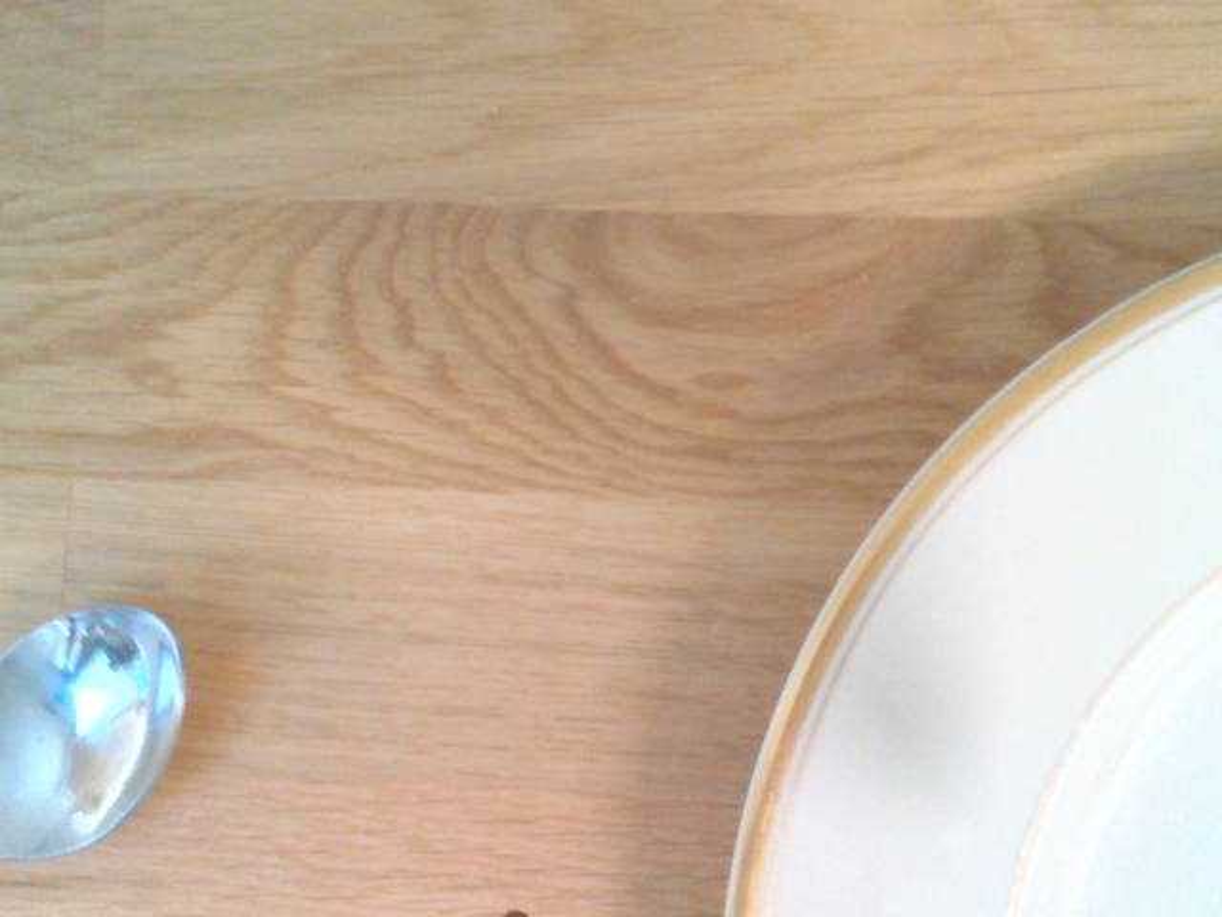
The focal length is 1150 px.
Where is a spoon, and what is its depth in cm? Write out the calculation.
Location: (81, 726)
Edge pixels: (92, 610), (92, 843)
Span in the image = 843 − 610 = 233 px
Actual span ≈ 3.7 cm
Distance from the camera = focal length × actual span / span in the image = 1150 × 3.7 / 233 = 18.3 cm
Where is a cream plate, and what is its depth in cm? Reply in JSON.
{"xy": [993, 707], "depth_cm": 17.5}
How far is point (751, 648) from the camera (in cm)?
19.5
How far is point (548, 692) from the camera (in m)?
0.20
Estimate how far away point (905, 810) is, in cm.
17.3
